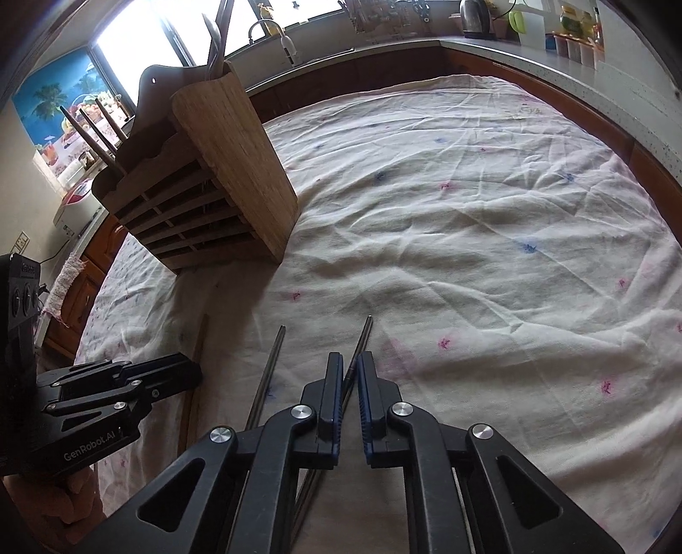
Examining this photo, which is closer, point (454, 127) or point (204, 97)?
point (204, 97)

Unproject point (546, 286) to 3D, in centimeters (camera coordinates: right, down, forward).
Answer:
(10.9, -0.3, 11.3)

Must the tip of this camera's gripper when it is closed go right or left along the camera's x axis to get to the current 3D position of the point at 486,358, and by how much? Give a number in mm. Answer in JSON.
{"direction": "right", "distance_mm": 64}

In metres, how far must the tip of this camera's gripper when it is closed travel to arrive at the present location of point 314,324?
0.03

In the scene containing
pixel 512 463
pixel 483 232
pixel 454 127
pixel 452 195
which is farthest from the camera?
pixel 454 127

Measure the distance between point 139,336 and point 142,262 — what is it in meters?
0.15

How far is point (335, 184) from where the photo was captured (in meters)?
0.22

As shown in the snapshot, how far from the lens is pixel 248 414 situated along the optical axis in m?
0.13

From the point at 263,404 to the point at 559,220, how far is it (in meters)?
0.22

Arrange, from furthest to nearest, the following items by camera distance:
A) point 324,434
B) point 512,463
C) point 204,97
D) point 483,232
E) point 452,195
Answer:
1. point 452,195
2. point 483,232
3. point 204,97
4. point 324,434
5. point 512,463

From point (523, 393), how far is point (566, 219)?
12.4 cm

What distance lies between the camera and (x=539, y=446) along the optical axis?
76 mm

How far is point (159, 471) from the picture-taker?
118 millimetres

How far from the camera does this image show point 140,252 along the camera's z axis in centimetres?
31.5

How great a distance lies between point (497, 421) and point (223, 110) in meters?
0.22

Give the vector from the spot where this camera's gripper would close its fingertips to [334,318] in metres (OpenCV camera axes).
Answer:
(-0.008, -0.022, 0.017)

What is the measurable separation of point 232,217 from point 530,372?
0.19 meters

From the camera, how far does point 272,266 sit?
7.35 inches

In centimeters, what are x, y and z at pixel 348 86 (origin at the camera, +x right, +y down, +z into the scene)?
(0.6, -84.6, 83.4)

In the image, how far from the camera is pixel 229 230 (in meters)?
0.16

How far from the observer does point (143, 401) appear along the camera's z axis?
10.3 cm

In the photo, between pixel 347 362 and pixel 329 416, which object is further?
pixel 347 362

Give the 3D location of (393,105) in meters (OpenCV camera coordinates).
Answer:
(0.065, -0.261, 0.295)

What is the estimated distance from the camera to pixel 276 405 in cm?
12.8

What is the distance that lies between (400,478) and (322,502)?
3.9cm

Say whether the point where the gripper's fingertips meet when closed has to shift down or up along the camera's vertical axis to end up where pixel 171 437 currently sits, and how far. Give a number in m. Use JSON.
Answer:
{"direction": "down", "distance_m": 0.065}
